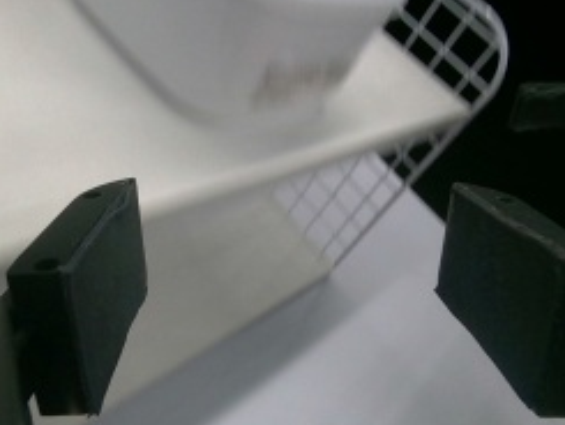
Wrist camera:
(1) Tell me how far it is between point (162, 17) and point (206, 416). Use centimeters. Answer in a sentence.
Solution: A string stretched from point (162, 17) to point (206, 416) would measure 24.6 cm.
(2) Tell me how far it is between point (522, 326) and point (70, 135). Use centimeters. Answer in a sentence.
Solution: A string stretched from point (522, 326) to point (70, 135) would measure 17.7 cm.
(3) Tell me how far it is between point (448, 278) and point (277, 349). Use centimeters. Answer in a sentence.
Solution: A string stretched from point (448, 278) to point (277, 349) would measure 29.8 cm.
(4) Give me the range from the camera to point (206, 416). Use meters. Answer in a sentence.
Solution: From where the picture was taken, point (206, 416) is about 0.328 m away.
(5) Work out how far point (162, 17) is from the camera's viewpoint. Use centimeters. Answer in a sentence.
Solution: Looking through the camera, point (162, 17) is about 22.9 cm away.
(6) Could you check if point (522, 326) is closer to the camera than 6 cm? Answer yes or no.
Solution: No
